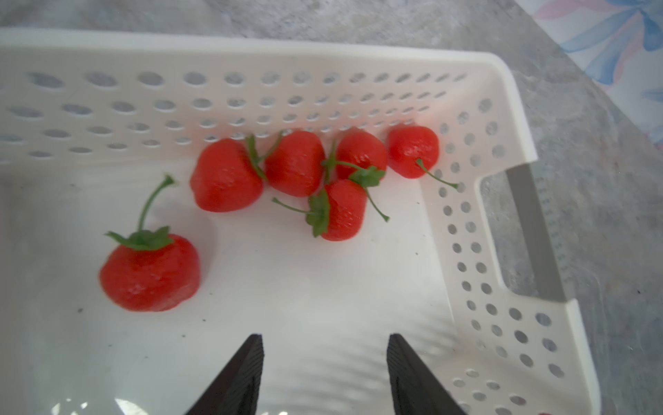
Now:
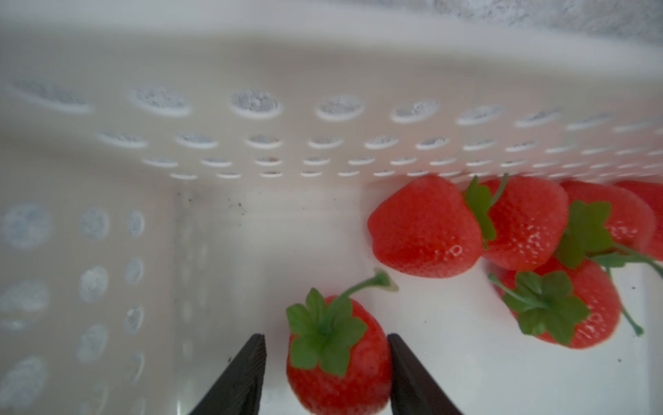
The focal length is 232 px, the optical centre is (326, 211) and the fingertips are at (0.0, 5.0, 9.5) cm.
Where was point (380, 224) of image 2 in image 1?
[195, 180]
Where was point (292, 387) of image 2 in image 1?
[104, 287]
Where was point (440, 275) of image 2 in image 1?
[238, 207]
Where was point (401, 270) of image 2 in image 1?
[214, 210]
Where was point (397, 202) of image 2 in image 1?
[200, 161]
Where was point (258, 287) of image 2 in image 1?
[98, 245]
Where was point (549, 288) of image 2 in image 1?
[316, 202]
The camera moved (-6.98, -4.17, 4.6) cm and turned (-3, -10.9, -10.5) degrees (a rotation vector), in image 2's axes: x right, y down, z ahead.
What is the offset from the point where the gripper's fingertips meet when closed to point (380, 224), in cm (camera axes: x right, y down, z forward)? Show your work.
Same point in image 1: (195, 180)
Lens distortion: small
With the camera's turn undone = (195, 180) rotated by (3, 10.9, 10.5) degrees = (255, 153)
Shift in x = 255 - 380 = -125 px
Pixels from centre = 255 - 326 = -71 px
Depth = (focal length * move right - pixels from centre * move ahead) / shift = (232 * (-6.98) - (-71) * 4.6) / (-125) = (-1619.36 - (-326.6)) / (-125) = -1292.76 / (-125) = 10.3 cm
Right of the camera = (x - centre x) * depth / focal length = (380 - 326) * 10.3 / 232 = 2.4 cm
Down from the camera = (y - centre y) * depth / focal length = (224 - 211) * 10.3 / 232 = 0.6 cm
From the fingertips = (right, down, depth) - fingertips = (2.4, 0.6, 10.3) - (0.0, 5.0, 9.5) = (2.4, -4.4, 0.8) cm
Between the fingers? no
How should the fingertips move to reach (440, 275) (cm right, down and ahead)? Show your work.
Same point in image 1: (238, 207)
Lens distortion: small
With the camera's turn undone = (238, 207) rotated by (3, 10.9, 10.5) degrees = (288, 184)
Shift in x = 288 - 440 = -152 px
Pixels from centre = 288 - 326 = -38 px
Depth = (focal length * move right - pixels from centre * move ahead) / shift = (232 * (-6.98) - (-38) * 4.6) / (-152) = (-1619.36 - (-174.8)) / (-152) = -1444.56 / (-152) = 9.5 cm
Right of the camera = (x - centre x) * depth / focal length = (440 - 326) * 9.5 / 232 = 4.7 cm
Down from the camera = (y - centre y) * depth / focal length = (275 - 211) * 9.5 / 232 = 2.6 cm
From the fingertips = (right, down, depth) - fingertips = (4.7, 2.6, 9.5) - (0.0, 5.0, 9.5) = (4.7, -2.4, 0.0) cm
Between the fingers? no
